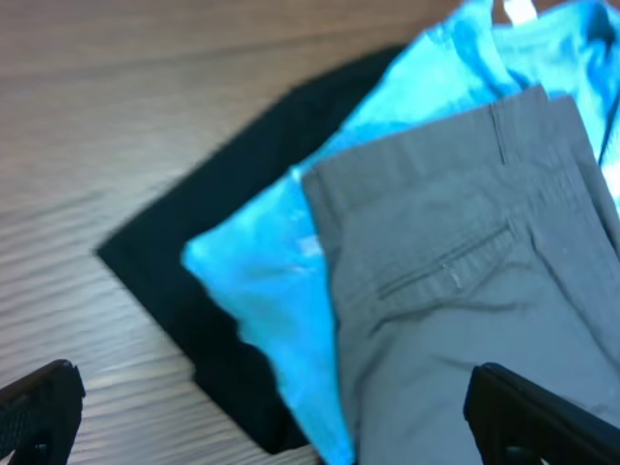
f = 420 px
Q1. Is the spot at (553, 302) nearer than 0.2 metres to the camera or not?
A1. No

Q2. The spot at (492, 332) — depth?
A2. Its depth is about 0.316 metres.

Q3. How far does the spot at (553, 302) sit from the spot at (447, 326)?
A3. About 0.090 metres apart.

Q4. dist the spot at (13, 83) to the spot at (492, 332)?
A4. Roughly 0.380 metres.

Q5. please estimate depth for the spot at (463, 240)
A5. Somewhere near 0.323 metres.

